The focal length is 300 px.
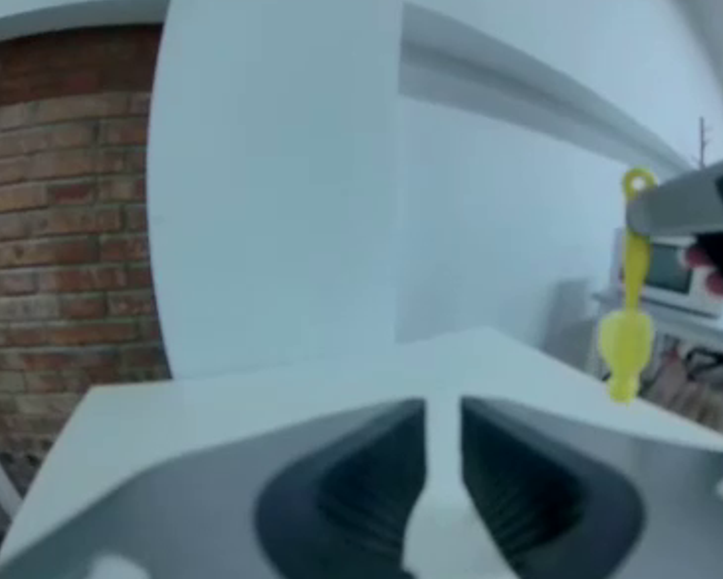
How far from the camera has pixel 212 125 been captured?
0.40 meters

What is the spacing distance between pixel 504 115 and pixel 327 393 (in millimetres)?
850

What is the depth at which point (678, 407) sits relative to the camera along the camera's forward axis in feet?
3.55

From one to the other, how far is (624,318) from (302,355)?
487mm

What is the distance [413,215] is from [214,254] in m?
0.45

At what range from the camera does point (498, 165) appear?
753mm

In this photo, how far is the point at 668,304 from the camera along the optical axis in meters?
0.61

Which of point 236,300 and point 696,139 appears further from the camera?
point 696,139

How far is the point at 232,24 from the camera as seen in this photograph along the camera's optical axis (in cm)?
35.7

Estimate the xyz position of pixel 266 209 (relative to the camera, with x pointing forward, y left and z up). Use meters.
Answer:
(0.457, 0.150, 0.120)

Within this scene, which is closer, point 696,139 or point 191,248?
point 191,248

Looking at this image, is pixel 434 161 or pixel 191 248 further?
pixel 434 161

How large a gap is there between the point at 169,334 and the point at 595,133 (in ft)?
4.84

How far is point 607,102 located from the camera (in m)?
0.68

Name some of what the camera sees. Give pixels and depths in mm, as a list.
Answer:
- brush [626, 320]: 123 mm

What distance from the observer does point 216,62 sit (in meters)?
0.37

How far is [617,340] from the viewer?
5.02 inches

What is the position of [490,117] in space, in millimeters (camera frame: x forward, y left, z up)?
(703, -348, 489)
